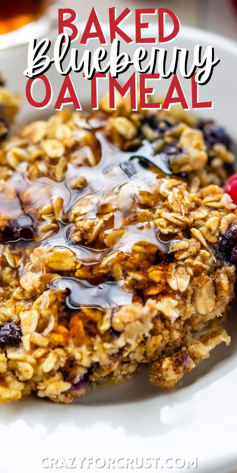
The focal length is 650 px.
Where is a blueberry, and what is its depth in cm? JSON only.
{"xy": [157, 124], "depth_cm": 28.0}
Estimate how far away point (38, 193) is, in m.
0.254
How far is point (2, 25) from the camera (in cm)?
34.3
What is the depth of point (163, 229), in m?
0.234
